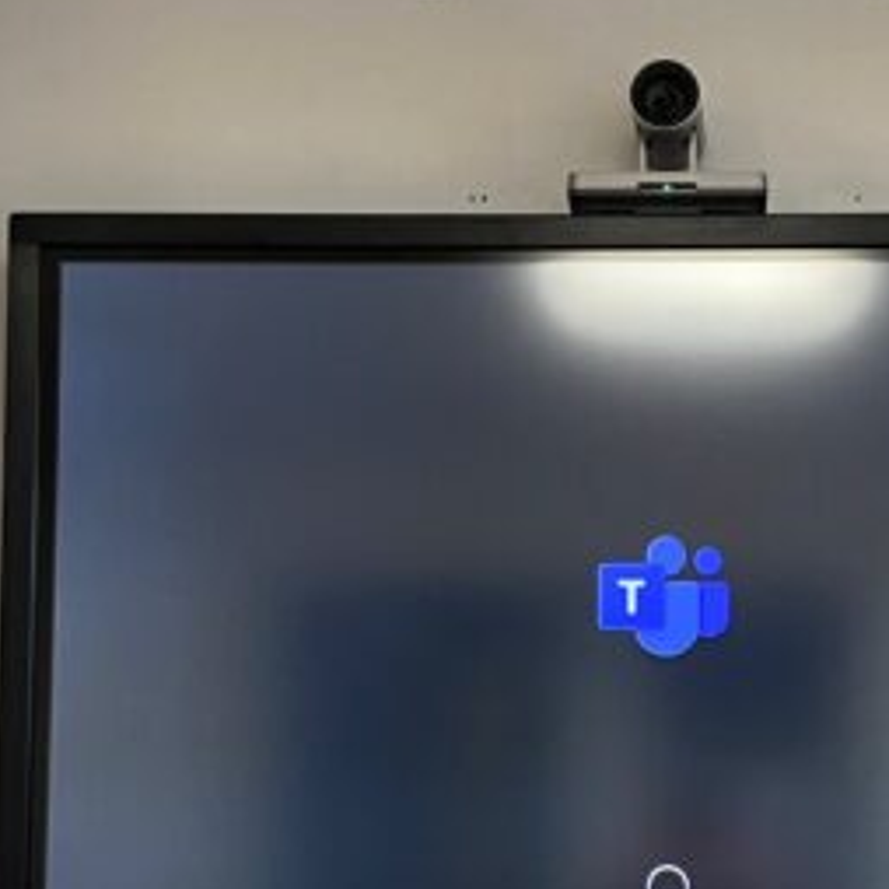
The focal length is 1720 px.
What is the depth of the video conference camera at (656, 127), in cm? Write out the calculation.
Opposite edges: (566, 183), (768, 182)
Real span ≈ 30.7 cm
Span in the image = √((768 - 566)² + (183 - 182)²) = 202 px
Depth = focal length · real span / span in the image = 1720 · 30.7 / 202 = 261.4 cm
